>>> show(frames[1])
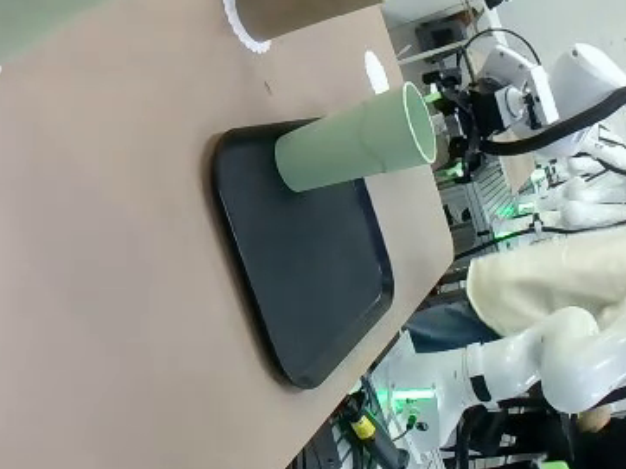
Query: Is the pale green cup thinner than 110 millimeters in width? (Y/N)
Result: Y
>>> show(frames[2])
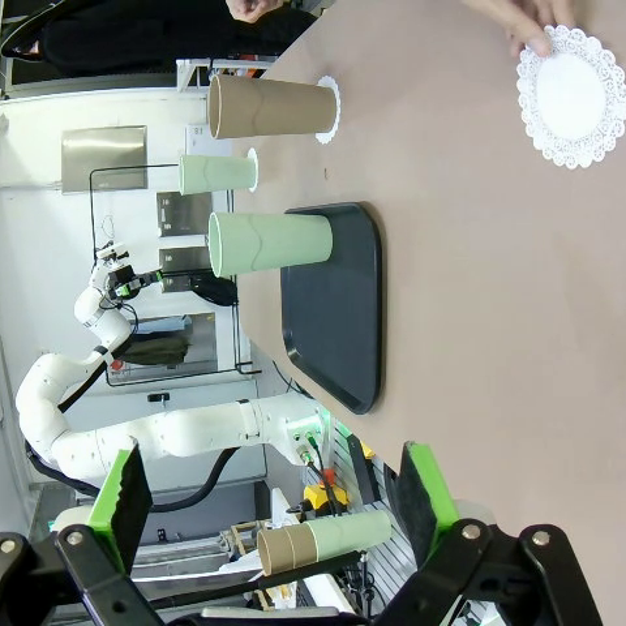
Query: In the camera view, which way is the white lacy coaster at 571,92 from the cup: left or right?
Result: right
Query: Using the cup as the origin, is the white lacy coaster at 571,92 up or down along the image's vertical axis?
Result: up
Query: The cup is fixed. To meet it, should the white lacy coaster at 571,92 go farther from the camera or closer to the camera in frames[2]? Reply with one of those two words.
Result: farther
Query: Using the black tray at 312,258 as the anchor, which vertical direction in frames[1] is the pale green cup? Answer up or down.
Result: up
